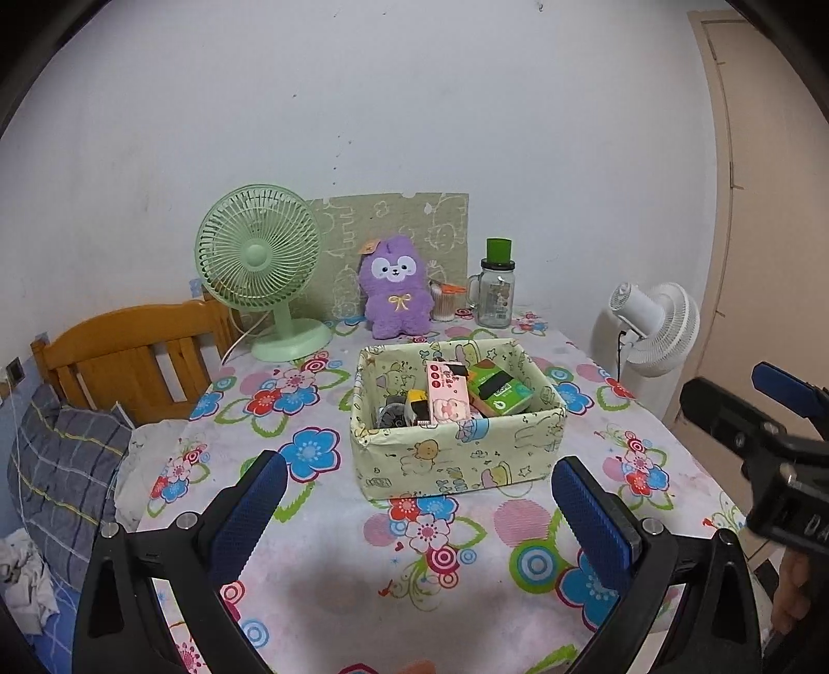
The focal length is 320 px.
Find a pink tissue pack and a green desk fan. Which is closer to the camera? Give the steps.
Pink tissue pack: at (447, 397), depth ≈ 30.3 cm
Green desk fan: at (259, 265), depth ≈ 43.2 cm
Depths: 30.3 < 43.2
Answer: pink tissue pack
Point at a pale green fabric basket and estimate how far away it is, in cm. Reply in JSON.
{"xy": [456, 457], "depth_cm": 26.9}
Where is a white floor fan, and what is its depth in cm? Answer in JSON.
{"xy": [653, 327], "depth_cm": 68.9}
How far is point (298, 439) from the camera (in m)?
0.379
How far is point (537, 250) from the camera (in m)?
0.744
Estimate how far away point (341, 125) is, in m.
0.526
